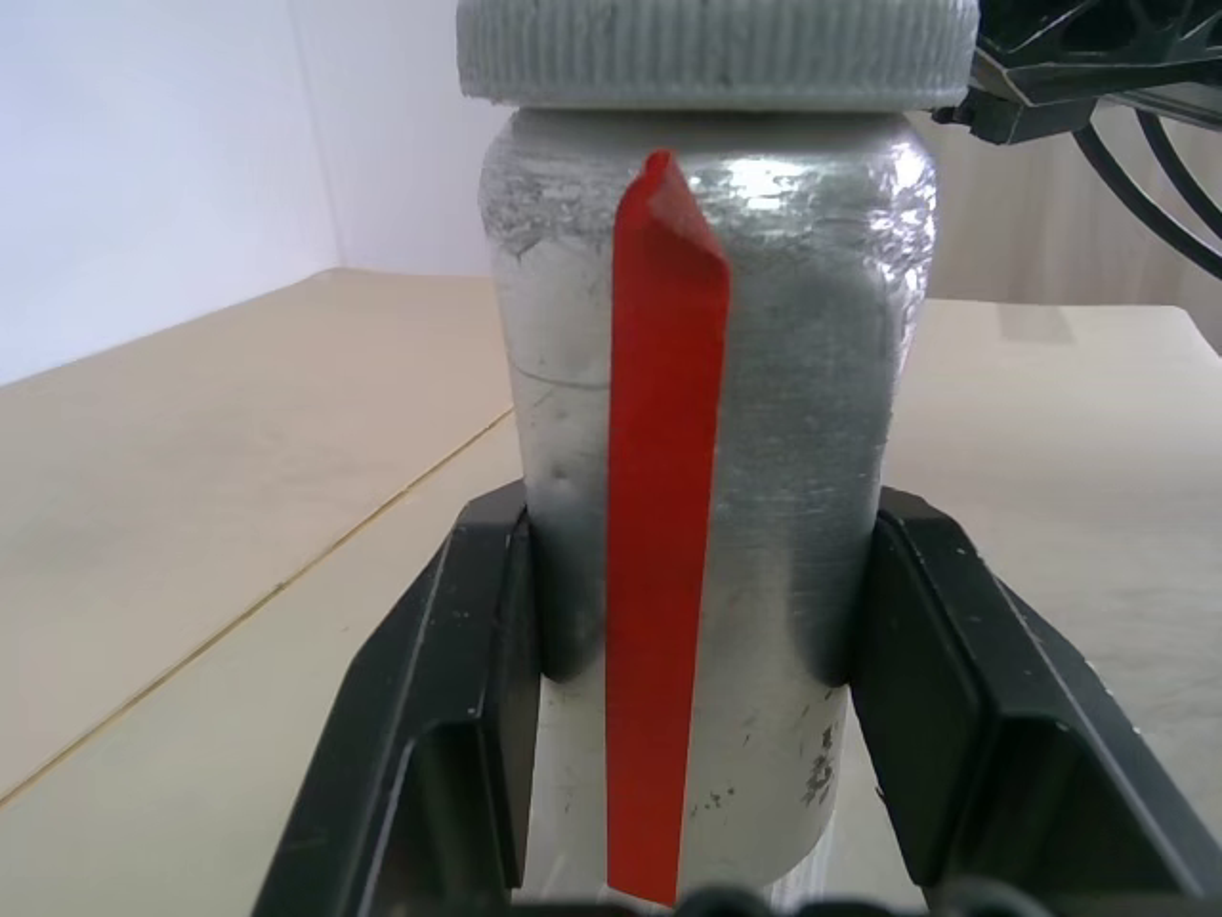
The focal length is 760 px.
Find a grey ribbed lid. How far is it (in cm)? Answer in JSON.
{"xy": [766, 56], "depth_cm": 5.7}
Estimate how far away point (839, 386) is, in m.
0.067
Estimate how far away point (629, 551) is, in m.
0.071
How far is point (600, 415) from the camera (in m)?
0.069
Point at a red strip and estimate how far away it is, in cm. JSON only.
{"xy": [673, 272], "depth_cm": 6.1}
